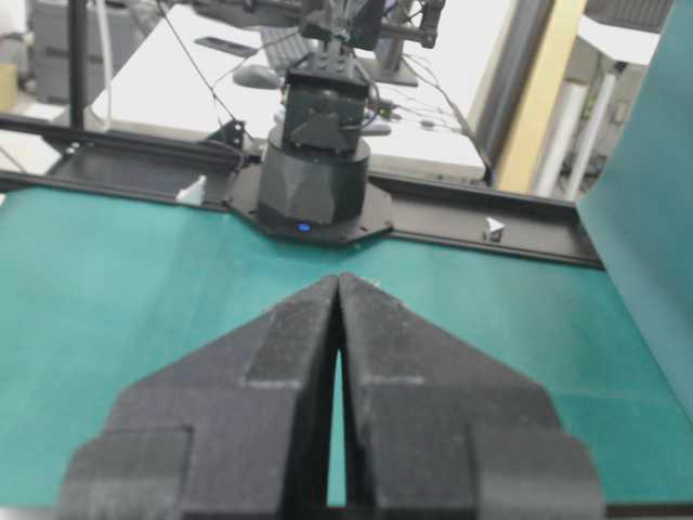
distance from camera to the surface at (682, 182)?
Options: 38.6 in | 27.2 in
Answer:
27.2 in
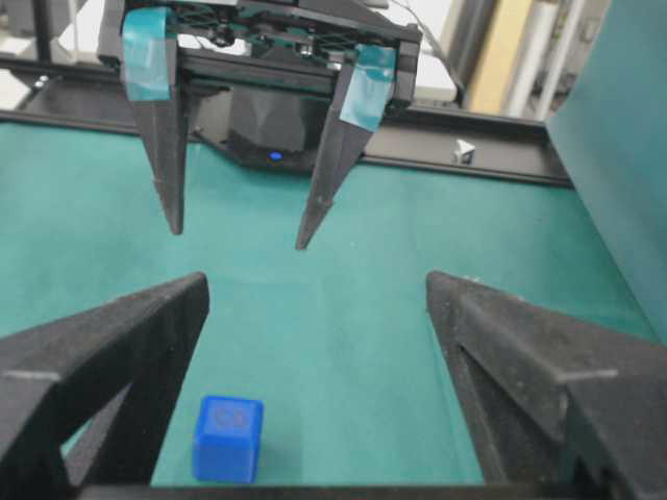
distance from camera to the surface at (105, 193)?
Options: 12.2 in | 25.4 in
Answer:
25.4 in
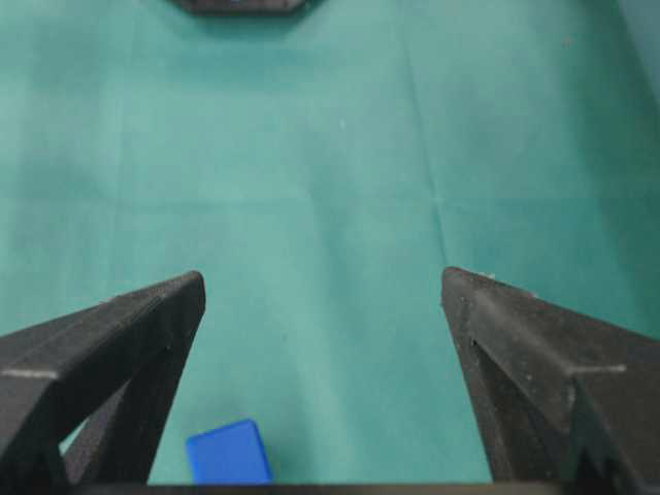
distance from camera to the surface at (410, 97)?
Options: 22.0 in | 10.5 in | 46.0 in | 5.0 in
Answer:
22.0 in
